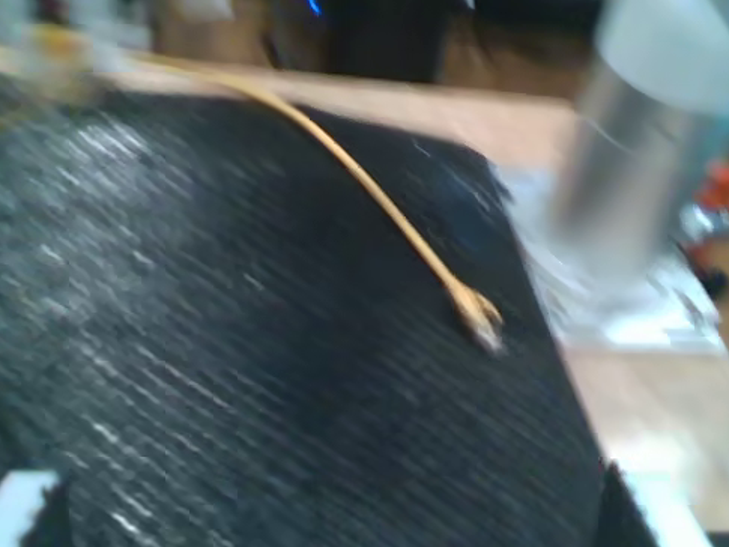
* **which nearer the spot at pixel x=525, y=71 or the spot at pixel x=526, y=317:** The spot at pixel x=526, y=317.
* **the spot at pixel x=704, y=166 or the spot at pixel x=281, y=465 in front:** The spot at pixel x=281, y=465.
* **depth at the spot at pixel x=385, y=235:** 523 mm.
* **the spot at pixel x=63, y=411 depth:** 397 mm.
